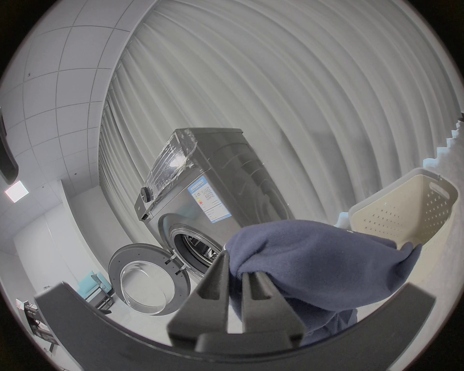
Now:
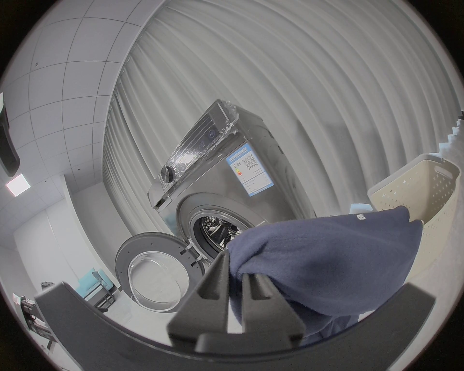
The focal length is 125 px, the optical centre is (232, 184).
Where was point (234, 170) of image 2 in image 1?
[196, 199]
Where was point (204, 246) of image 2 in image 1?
[187, 257]
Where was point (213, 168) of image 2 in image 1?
[179, 195]
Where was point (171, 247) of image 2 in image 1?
[157, 257]
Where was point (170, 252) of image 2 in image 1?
[156, 262]
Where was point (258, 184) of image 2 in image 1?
[217, 213]
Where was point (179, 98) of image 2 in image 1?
[166, 107]
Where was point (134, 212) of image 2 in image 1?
[130, 216]
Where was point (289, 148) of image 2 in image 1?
[273, 157]
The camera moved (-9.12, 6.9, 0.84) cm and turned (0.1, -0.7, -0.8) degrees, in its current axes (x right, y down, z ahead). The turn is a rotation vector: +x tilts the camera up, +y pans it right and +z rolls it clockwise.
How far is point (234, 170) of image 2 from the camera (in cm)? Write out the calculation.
Same point in image 1: (196, 199)
Lens distortion: small
Without the rotation = (196, 199) rotated by (-0.1, 0.7, 0.8) degrees = (197, 199)
Disparity in x = 197 - 234 = -37 px
Pixels from centre = 197 - 232 = -35 px
Depth = (focal length · move right - pixels from centre · move ahead) / disparity = (125 · (-9.12) - (-35) · 0.84) / (-37) = (-1140 - (-29.4)) / (-37) = -1110.6 / (-37) = 30.0 cm
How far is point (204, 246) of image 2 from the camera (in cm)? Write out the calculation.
Same point in image 1: (187, 257)
Lens distortion: too large to triangulate
Depth by eye ≈ 54.0 cm
